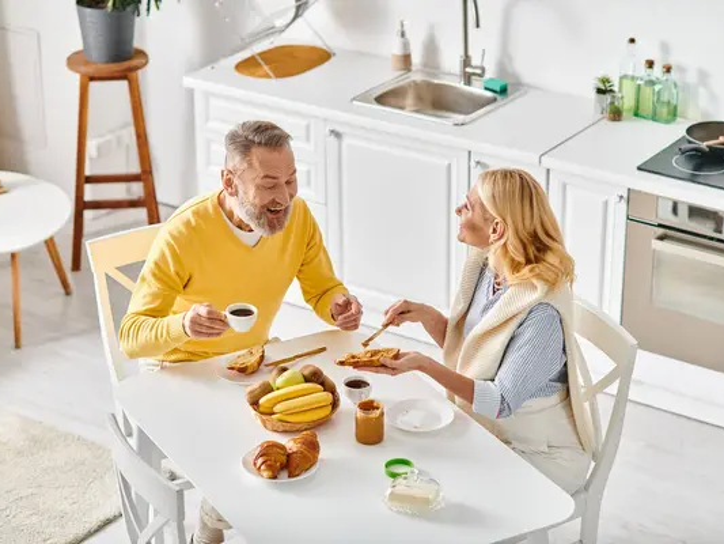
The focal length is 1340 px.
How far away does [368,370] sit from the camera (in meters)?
2.97

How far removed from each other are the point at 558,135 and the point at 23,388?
6.43ft

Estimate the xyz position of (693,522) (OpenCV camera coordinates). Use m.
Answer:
(0.92, 0.70, 3.74)

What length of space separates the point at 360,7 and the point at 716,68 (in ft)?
4.54

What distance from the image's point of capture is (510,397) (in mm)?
2941

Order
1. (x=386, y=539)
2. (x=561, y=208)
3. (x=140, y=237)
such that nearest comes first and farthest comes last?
(x=386, y=539)
(x=140, y=237)
(x=561, y=208)

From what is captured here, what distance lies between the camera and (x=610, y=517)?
3765 mm

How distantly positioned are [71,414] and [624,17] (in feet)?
7.31

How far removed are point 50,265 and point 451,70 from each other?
180cm

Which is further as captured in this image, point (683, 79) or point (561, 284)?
point (683, 79)

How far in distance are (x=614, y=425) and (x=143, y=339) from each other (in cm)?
109

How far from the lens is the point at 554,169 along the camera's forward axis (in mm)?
4171

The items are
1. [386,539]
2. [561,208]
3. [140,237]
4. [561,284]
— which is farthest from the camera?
[561,208]

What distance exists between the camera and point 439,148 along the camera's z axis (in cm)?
440

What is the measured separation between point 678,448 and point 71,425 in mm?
1896

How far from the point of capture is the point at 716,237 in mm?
3946

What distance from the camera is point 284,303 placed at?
5.06 m

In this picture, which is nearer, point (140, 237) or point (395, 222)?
point (140, 237)

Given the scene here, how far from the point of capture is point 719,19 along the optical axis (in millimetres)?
4256

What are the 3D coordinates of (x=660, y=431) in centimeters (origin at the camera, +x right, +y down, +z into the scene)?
(93, 50, 418)

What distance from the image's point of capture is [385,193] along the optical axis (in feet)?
15.1

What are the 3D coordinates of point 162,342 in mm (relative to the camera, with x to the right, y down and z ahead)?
(-459, 161, 3089)

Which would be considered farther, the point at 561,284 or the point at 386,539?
the point at 561,284
